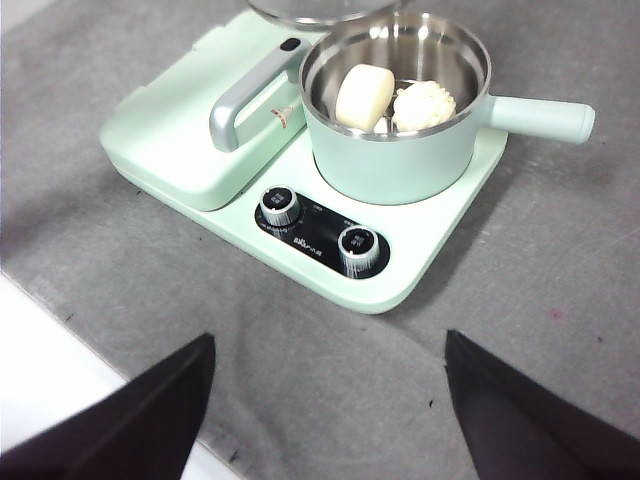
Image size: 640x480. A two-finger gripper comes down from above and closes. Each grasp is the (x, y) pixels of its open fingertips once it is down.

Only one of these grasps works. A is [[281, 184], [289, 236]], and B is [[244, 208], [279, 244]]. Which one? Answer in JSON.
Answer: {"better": "A", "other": "slips"}

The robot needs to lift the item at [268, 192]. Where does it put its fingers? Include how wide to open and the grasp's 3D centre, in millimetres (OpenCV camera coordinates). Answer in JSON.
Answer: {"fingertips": [[248, 198], [314, 223]], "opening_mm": 70, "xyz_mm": [-42, -25, 405]}

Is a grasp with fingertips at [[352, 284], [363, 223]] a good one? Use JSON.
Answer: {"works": true}

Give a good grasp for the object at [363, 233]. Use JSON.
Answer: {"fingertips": [[327, 255], [392, 249]]}

